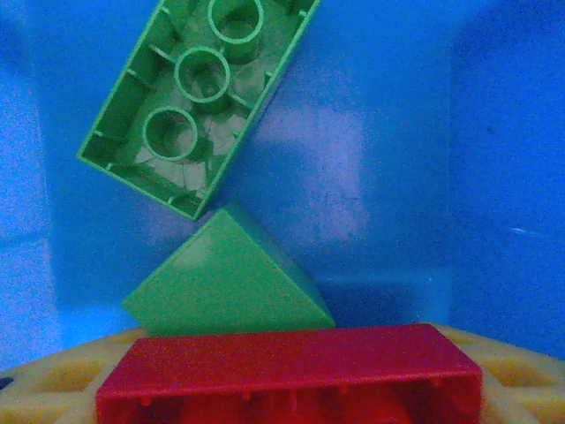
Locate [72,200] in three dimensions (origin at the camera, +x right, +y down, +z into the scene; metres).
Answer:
(-0.064, -0.003, 0.103)

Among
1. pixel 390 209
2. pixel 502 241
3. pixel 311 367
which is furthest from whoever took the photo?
pixel 390 209

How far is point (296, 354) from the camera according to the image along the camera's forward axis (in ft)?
0.211

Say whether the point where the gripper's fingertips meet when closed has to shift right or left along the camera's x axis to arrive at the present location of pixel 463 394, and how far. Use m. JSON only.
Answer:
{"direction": "right", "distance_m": 0.029}

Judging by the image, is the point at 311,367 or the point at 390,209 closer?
the point at 311,367

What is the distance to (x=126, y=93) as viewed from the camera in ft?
0.278

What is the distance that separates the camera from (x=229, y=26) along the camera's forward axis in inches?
3.76

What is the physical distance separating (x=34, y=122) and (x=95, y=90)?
0.020 meters

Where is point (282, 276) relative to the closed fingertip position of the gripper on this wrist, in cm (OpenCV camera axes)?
(-0.2, -2.0, -1.3)

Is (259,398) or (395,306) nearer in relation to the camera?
(259,398)

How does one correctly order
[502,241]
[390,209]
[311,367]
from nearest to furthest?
[311,367] → [502,241] → [390,209]

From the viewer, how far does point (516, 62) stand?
0.082 m

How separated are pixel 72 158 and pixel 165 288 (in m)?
0.055

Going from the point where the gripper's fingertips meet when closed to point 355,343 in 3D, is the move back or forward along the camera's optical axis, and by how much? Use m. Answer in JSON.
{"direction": "back", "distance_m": 0.025}

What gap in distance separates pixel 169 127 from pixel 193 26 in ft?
0.093

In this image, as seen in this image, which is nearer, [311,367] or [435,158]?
[311,367]

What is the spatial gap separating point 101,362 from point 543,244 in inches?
3.88

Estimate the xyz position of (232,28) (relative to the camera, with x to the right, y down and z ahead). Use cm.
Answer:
(-1.5, -5.1, 9.6)

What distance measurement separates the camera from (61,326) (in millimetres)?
107

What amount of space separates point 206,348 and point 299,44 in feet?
0.281

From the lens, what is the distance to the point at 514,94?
8.3 centimetres

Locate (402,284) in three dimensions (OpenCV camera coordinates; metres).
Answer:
(0.038, 0.024, 0.113)

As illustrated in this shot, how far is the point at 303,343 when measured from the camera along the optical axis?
6.9 cm

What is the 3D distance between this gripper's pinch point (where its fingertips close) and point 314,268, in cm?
2.6

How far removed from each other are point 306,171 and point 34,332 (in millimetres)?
93

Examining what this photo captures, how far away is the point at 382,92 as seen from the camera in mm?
105

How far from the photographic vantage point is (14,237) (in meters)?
0.091
